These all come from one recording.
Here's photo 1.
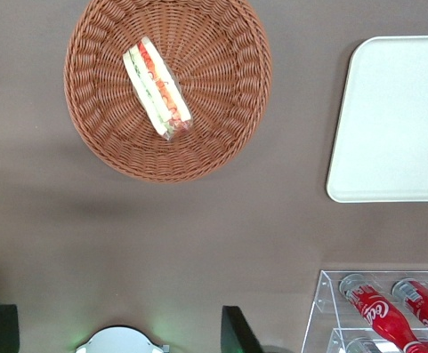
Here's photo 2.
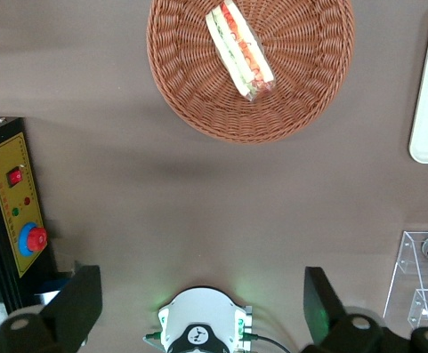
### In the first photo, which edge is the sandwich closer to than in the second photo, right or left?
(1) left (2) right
1

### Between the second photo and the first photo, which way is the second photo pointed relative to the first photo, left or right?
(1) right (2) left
2

